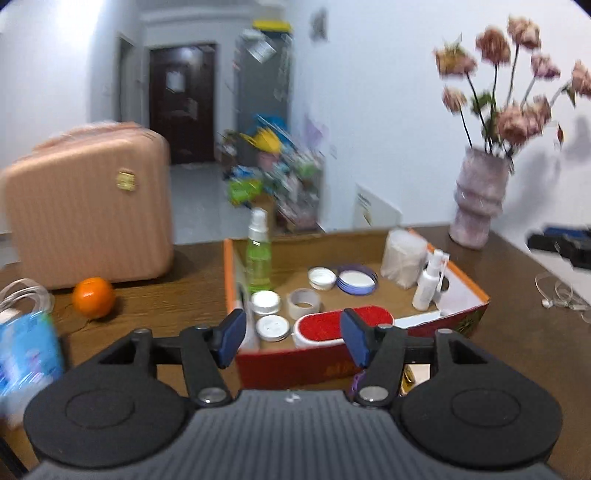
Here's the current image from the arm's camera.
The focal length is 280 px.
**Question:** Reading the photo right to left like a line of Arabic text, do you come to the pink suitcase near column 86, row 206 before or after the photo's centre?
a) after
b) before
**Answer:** a) after

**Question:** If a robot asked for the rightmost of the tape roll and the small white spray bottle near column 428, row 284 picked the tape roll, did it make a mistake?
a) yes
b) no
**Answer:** a) yes

